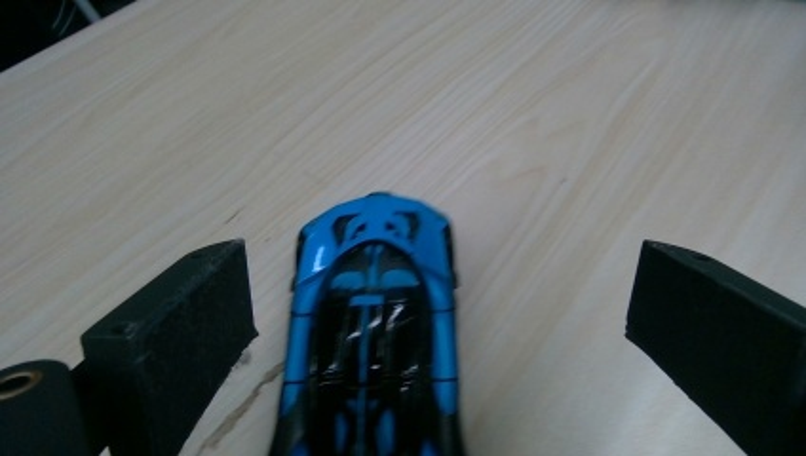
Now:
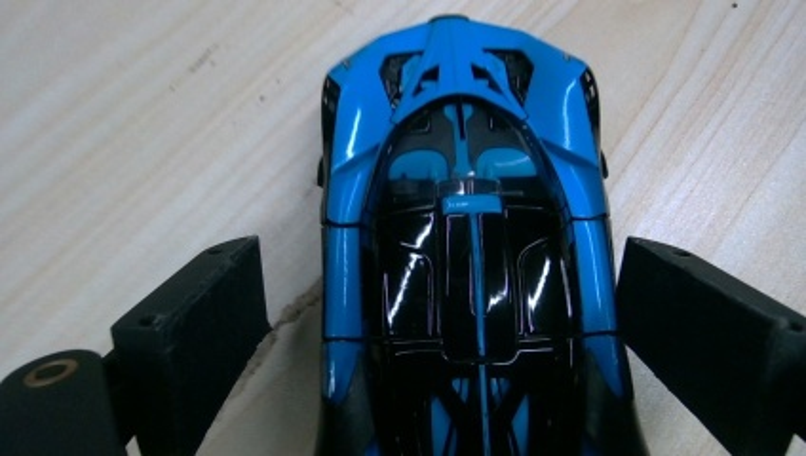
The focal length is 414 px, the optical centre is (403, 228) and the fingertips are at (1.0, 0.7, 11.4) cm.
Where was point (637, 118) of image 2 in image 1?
[500, 251]
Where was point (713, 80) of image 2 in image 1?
[549, 226]
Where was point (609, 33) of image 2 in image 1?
[486, 197]
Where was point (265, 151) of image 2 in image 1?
[266, 272]
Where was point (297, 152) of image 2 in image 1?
[285, 273]
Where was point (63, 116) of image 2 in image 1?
[145, 250]
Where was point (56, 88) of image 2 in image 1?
[143, 233]
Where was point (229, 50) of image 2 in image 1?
[250, 210]
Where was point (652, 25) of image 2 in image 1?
[513, 192]
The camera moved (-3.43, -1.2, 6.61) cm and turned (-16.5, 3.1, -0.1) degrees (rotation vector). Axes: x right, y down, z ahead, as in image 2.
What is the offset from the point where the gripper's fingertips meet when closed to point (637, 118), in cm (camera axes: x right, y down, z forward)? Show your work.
Match in image 1: (500, 251)
Lens distortion: small
Corrected for the turn = (500, 251) rotated by (16.5, -3.1, 0.1) degrees = (479, 131)
Parallax in x = 479 - 637 = -158 px
Pixels from centre = 479 - 403 = 76 px
Depth = (focal length · move right - pixels from centre · move ahead) / parallax = (414 · (-3.43) - 76 · 6.61) / (-158) = (-1420.02 - 502.36) / (-158) = -1922.38 / (-158) = 12.2 cm
Right of the camera = (x - centre x) · depth / focal length = (637 - 403) · 12.2 / 414 = 6.9 cm
Down from the camera = (y - centre y) · depth / focal length = (118 - 228) · 12.2 / 414 = -3.2 cm
From the fingertips = (right, down, depth) - fingertips = (6.9, -3.2, 12.2) - (1.0, 0.7, 11.4) = (5.9, -3.9, 0.8) cm
Would closing now pinch that exact spot? no
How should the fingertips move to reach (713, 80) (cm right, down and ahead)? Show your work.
Match in image 1: (549, 226)
Lens distortion: small
Corrected for the turn = (549, 226) rotated by (16.5, -3.1, 0.1) degrees = (530, 105)
Parallax in x = 530 - 713 = -183 px
Pixels from centre = 530 - 403 = 127 px
Depth = (focal length · move right - pixels from centre · move ahead) / parallax = (414 · (-3.43) - 127 · 6.61) / (-183) = (-1420.02 - 839.47) / (-183) = -2259.49 / (-183) = 12.3 cm
Right of the camera = (x - centre x) · depth / focal length = (713 - 403) · 12.3 / 414 = 9.2 cm
Down from the camera = (y - centre y) · depth / focal length = (80 - 228) · 12.3 / 414 = -4.4 cm
From the fingertips = (right, down, depth) - fingertips = (9.2, -4.4, 12.3) - (1.0, 0.7, 11.4) = (8.2, -5.1, 0.9) cm
Would closing now pinch that exact spot? no
